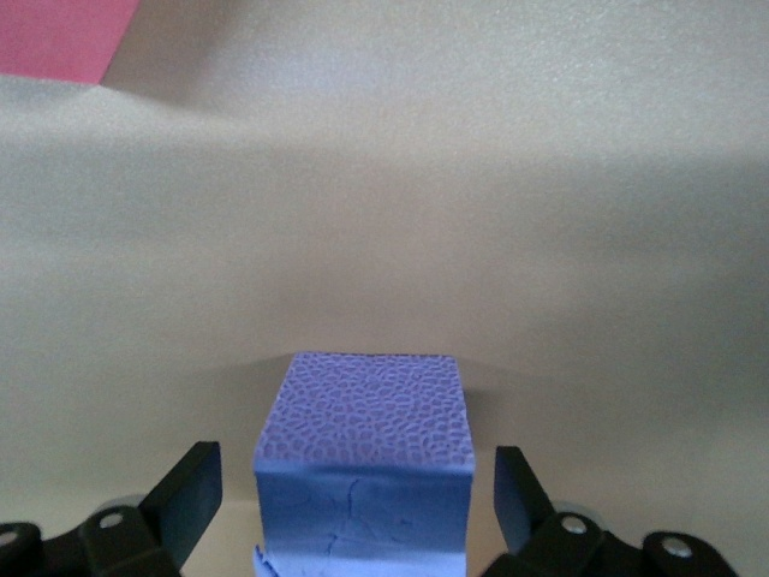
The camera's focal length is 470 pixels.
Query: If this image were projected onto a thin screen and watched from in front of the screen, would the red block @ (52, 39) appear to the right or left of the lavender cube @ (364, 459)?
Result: left
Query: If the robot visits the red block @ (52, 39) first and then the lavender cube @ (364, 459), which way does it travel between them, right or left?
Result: right
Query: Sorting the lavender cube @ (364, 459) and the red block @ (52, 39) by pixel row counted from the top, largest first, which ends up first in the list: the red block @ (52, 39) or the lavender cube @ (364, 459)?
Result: the lavender cube
